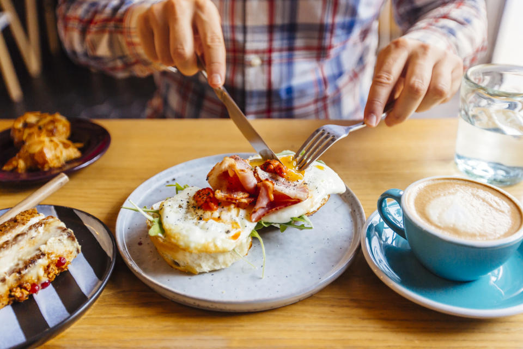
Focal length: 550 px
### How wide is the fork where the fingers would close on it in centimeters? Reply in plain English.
A gripper closing on the fork needs an opening of about 2.3 cm.

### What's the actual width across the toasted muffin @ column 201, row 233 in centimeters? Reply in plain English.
Side to side, the width of the toasted muffin @ column 201, row 233 is about 9.2 cm.

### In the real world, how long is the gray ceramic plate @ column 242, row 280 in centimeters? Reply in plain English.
The span of the gray ceramic plate @ column 242, row 280 along its longest direction is 21.5 cm.

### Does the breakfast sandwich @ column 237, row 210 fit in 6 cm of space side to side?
no

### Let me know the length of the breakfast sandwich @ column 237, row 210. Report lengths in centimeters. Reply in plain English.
The estimated length of the breakfast sandwich @ column 237, row 210 is 18.0 cm.

